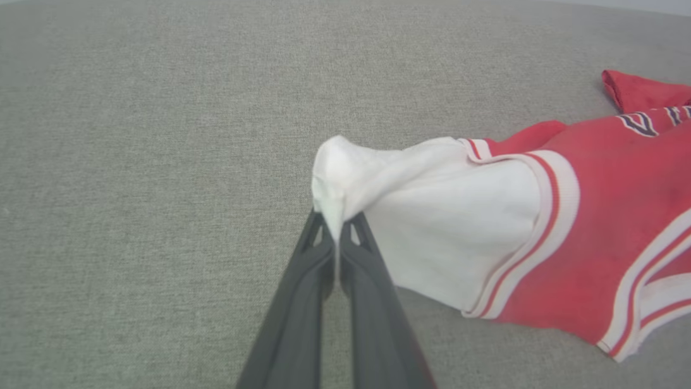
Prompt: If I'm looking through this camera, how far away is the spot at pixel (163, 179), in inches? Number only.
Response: 7.3

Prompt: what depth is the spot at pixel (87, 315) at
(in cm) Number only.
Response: 15.0

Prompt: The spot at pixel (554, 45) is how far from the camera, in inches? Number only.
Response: 11.3

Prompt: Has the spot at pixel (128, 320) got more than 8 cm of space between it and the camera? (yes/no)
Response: yes

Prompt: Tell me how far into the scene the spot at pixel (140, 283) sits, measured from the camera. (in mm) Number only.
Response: 159

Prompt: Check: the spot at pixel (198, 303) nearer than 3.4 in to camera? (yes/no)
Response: no

